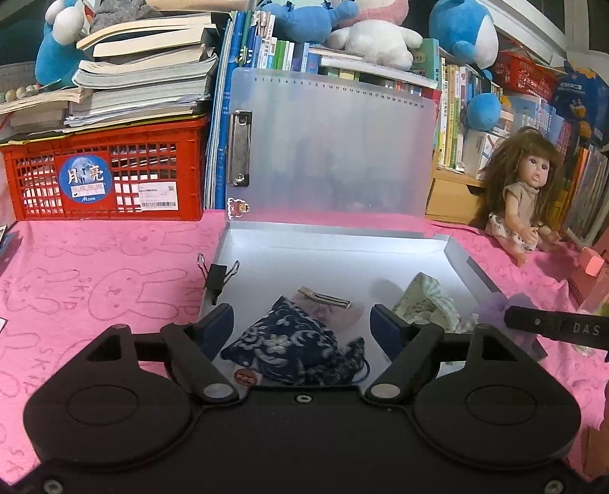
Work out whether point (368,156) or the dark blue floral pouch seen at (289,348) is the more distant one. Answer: From the camera's viewpoint, the farther of point (368,156) and the dark blue floral pouch seen at (289,348) is point (368,156).
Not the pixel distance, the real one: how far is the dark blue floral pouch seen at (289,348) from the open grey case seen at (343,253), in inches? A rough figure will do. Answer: Between the dark blue floral pouch seen at (289,348) and the open grey case seen at (343,253), the distance is 7 in.
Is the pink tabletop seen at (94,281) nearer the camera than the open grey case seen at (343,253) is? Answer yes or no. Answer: yes
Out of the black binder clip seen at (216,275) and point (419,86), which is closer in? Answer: Of the black binder clip seen at (216,275) and point (419,86), the shallower in depth is the black binder clip seen at (216,275).
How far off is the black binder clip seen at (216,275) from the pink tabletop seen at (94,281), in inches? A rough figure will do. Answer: The pink tabletop seen at (94,281) and the black binder clip seen at (216,275) sit about 6 in from each other.
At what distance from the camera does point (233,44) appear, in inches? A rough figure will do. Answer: The camera is separated from point (233,44) by 12 in.
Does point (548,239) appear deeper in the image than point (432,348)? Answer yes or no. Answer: yes
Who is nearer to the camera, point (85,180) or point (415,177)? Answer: Looking at point (85,180) and point (415,177), the camera sits closer to point (85,180).
